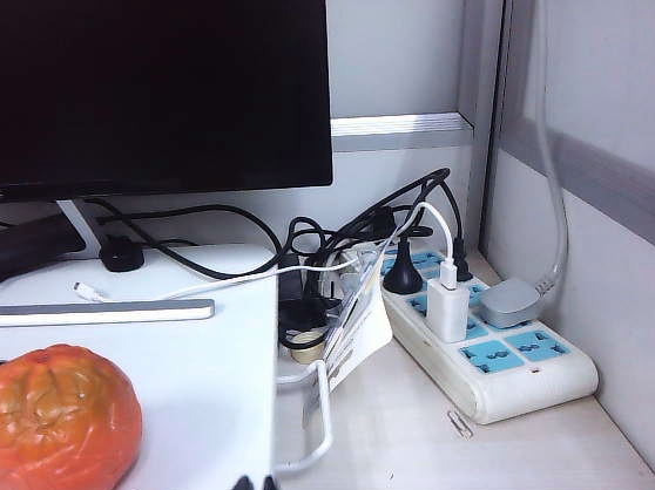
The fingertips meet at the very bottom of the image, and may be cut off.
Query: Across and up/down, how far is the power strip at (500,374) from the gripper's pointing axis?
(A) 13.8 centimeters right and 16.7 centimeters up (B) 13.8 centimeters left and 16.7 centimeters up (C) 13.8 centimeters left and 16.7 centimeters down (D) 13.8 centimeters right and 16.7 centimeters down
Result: D
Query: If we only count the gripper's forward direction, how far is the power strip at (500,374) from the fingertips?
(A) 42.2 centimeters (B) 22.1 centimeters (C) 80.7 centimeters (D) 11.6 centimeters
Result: B
